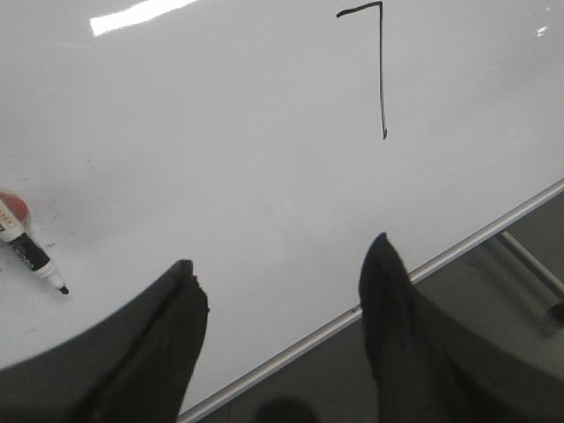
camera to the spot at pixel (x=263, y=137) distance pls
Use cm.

Along the camera's viewing axis, the spot at pixel (x=263, y=137) is 38 centimetres out.

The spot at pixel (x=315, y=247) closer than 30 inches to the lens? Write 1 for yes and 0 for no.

1

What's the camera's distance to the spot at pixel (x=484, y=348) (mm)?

From the lens, the spot at pixel (x=484, y=348) is about 76 millimetres away.

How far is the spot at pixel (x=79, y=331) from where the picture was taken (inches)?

Relative to the camera, the spot at pixel (x=79, y=331) sits at a depth of 14 inches.

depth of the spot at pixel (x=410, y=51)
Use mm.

From where the picture was taken, the spot at pixel (x=410, y=51) is about 412 millimetres away.

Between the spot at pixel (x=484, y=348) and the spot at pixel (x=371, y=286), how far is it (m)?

The spot at pixel (x=371, y=286) and the spot at pixel (x=484, y=348) are 0.04 metres apart.

